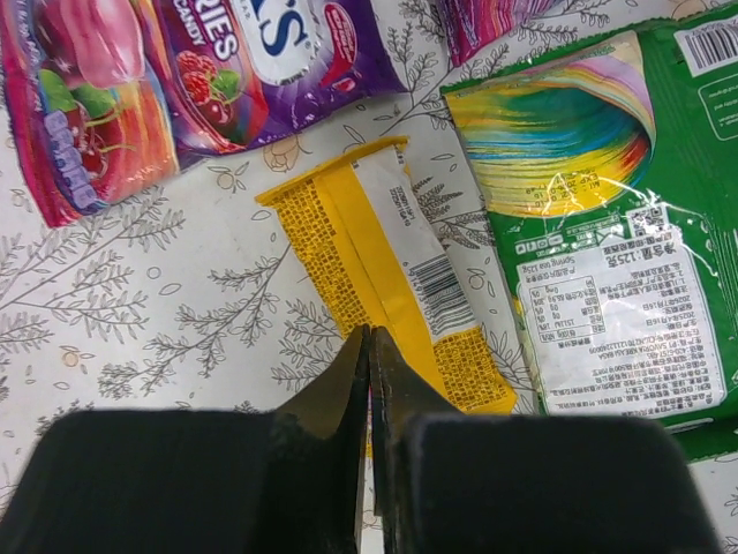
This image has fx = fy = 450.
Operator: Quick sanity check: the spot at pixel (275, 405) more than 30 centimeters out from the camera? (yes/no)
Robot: no
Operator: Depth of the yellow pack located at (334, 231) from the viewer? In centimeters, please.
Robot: 17.2 centimeters
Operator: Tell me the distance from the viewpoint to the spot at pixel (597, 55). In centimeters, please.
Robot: 16.4 centimeters
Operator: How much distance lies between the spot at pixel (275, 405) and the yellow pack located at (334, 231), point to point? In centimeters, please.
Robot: 8.6 centimeters
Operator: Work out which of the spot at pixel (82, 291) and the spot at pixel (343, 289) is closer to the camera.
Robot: the spot at pixel (343, 289)
